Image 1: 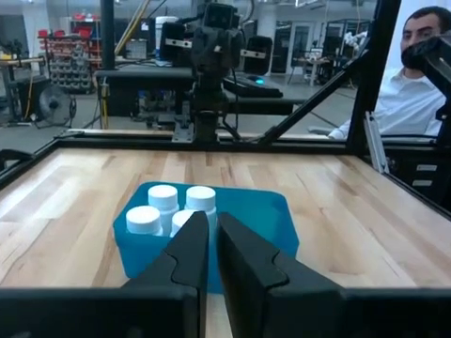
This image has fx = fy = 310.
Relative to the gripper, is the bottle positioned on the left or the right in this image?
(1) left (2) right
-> 1
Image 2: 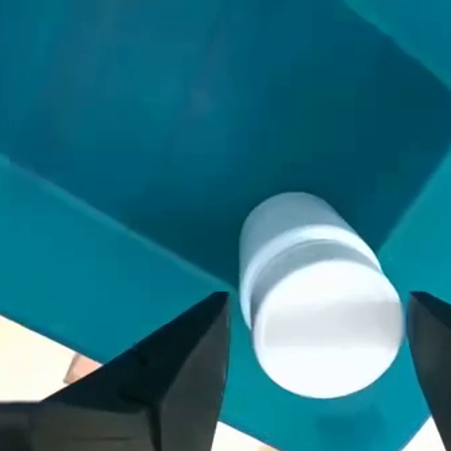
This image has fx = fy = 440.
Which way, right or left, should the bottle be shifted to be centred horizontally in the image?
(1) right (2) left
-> 2
